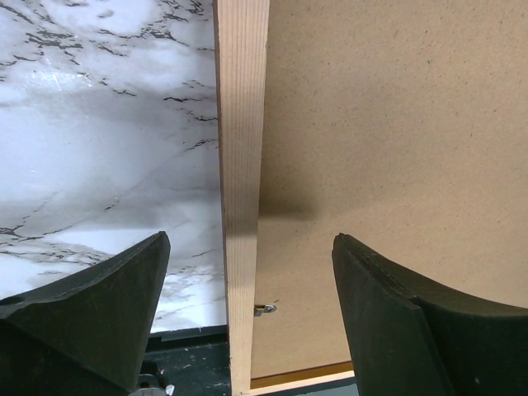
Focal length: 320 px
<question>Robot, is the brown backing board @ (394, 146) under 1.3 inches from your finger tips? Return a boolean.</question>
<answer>False</answer>
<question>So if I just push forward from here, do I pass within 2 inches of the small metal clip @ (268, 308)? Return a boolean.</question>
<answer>False</answer>
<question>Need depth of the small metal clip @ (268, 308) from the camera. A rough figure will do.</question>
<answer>8 inches</answer>
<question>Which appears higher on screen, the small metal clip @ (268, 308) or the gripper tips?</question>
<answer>The gripper tips</answer>
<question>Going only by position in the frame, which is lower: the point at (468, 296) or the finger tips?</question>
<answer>The point at (468, 296)</answer>
